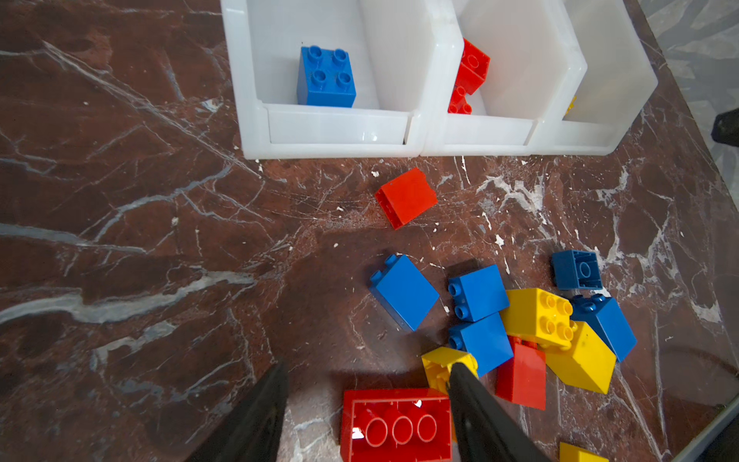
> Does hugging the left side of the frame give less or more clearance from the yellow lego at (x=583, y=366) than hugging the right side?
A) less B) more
B)
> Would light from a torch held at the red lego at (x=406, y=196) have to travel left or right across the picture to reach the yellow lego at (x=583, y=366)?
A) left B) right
B)
